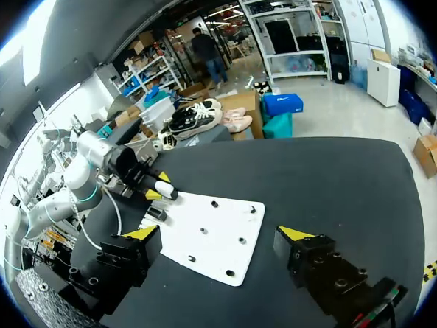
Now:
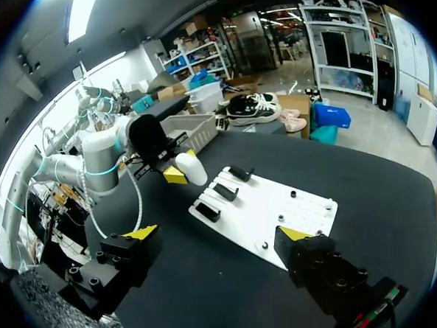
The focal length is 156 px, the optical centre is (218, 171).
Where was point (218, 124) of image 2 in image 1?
[167, 142]
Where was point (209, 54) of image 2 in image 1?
[159, 69]
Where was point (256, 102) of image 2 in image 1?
[195, 113]
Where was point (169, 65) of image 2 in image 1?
[123, 88]
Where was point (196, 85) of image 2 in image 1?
[150, 104]
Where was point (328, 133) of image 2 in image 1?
[281, 121]
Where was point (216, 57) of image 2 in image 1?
[166, 71]
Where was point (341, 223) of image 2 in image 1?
[271, 225]
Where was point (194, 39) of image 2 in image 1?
[142, 57]
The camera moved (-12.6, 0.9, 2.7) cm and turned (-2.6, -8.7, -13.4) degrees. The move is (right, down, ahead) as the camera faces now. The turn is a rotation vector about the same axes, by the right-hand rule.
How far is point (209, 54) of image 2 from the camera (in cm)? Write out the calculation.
In image 1: (159, 69)
Lens distortion: too large to triangulate
Depth ~ 300.4 cm
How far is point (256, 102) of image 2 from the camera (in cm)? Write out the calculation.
In image 1: (195, 113)
Lens distortion: too large to triangulate
Depth ~ 75.8 cm
